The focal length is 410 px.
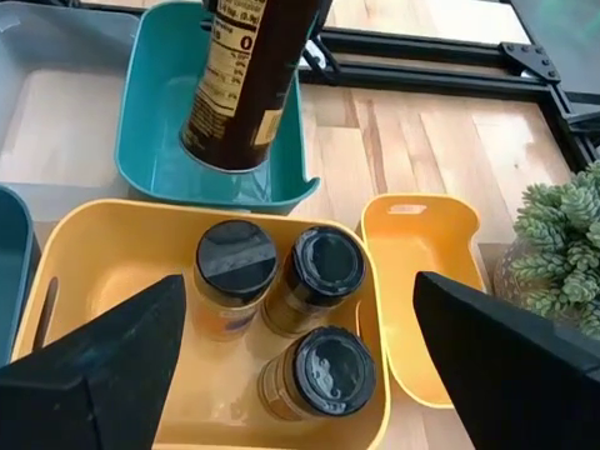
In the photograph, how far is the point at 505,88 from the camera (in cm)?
49.1

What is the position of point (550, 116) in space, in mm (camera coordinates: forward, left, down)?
(499, -288, -125)

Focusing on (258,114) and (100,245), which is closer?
(258,114)

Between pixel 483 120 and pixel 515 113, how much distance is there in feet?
0.162

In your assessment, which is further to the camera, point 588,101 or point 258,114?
point 588,101

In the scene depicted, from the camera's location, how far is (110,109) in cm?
37.1

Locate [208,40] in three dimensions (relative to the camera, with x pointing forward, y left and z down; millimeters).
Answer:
(385, 89, -177)

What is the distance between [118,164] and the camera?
25.8 cm

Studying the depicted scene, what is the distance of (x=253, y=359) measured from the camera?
303 millimetres

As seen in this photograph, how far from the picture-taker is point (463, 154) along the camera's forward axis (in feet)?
1.484

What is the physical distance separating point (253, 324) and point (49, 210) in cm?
18.2

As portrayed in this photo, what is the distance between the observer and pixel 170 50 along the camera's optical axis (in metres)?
0.374

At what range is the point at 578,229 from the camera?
29.4 centimetres

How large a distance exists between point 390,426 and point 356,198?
195 millimetres

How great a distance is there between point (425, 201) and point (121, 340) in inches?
12.10

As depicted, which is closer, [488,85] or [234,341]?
[234,341]

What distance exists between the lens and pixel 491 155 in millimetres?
461

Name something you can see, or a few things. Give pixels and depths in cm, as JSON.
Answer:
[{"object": "yellow tray", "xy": [99, 281], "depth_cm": 28.9}]
